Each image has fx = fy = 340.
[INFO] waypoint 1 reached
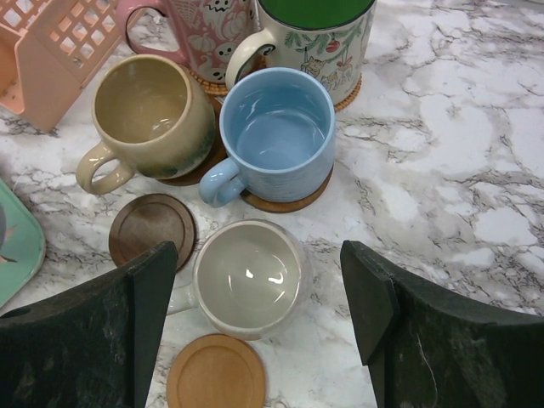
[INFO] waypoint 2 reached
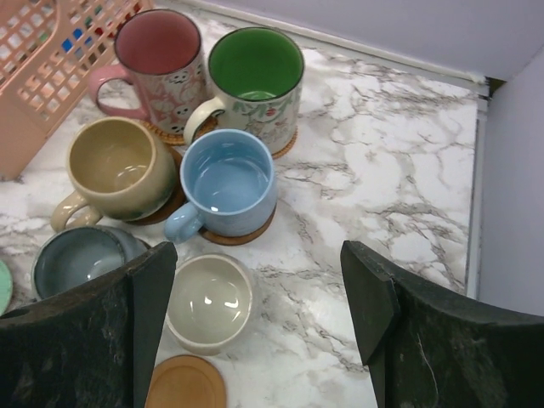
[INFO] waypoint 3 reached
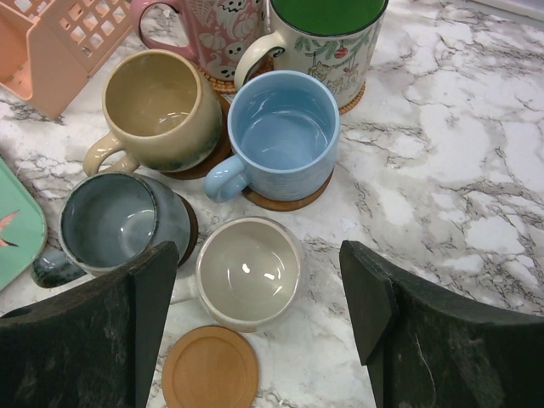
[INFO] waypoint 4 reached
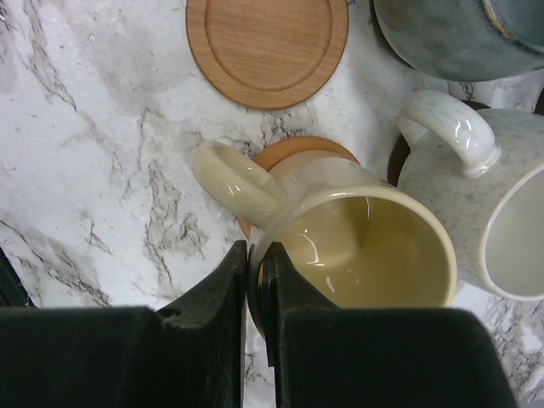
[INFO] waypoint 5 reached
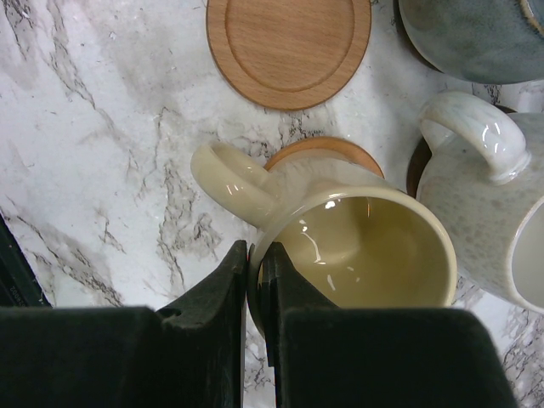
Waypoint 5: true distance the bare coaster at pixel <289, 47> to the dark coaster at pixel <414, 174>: 11 cm
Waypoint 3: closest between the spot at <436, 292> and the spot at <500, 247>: the spot at <436, 292>
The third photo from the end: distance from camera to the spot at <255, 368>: 31 cm
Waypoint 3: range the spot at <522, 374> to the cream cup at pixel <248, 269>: 28 cm
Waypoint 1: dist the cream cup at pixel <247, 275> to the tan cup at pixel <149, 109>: 19 cm
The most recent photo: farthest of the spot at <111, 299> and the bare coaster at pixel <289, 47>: the spot at <111, 299>
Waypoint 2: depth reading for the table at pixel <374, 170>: 45 cm
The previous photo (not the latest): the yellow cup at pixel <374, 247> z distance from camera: 18 cm
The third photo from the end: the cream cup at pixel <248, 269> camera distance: 32 cm
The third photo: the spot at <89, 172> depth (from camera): 28 cm
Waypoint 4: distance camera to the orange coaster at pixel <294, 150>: 21 cm
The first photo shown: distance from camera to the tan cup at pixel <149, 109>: 33 cm
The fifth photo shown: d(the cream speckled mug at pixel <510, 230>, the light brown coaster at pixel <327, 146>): 10 cm
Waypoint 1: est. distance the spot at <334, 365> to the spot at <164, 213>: 22 cm
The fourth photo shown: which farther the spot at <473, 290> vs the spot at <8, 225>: the spot at <473, 290>
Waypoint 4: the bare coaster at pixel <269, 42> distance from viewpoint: 19 cm
